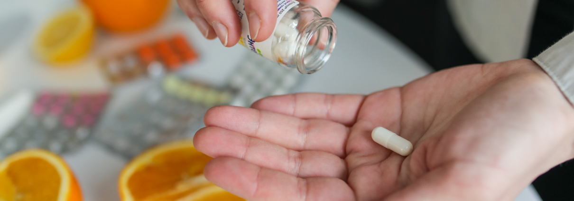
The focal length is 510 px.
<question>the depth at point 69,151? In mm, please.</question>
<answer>311 millimetres.</answer>
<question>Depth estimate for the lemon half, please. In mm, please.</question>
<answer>379 millimetres.</answer>
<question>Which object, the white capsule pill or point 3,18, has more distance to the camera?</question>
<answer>Point 3,18.</answer>
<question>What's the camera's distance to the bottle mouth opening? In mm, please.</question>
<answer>270 millimetres.</answer>
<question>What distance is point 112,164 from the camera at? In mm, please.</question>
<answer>304 millimetres.</answer>
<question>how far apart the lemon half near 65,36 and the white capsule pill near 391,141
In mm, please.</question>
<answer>265 millimetres.</answer>
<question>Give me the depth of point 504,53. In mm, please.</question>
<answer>334 millimetres.</answer>
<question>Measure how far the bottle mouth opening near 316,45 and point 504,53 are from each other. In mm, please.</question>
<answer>143 millimetres.</answer>
